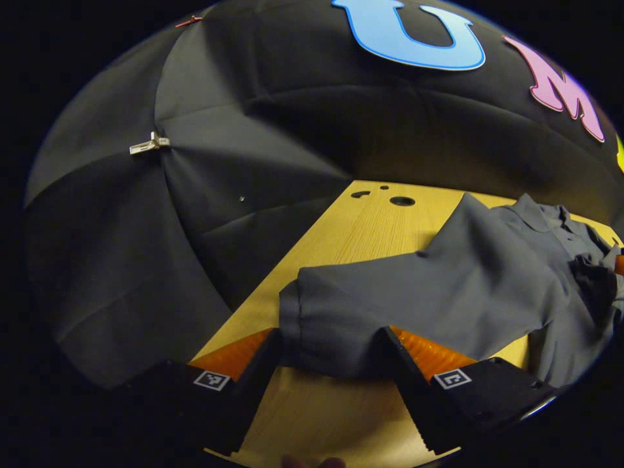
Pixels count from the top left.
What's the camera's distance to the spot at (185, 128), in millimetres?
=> Depth: 370 millimetres.
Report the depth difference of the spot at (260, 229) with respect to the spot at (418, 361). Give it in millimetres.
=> It's 470 millimetres deeper.
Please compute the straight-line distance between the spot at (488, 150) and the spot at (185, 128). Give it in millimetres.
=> It comes to 707 millimetres.
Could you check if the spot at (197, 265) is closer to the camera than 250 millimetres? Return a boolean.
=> false
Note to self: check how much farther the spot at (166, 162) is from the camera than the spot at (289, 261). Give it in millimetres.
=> 111 millimetres, approximately.
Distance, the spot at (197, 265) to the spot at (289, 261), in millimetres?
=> My estimate is 342 millimetres.
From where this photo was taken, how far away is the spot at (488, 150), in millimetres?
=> 304 millimetres or so.
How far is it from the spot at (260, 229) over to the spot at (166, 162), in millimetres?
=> About 324 millimetres.
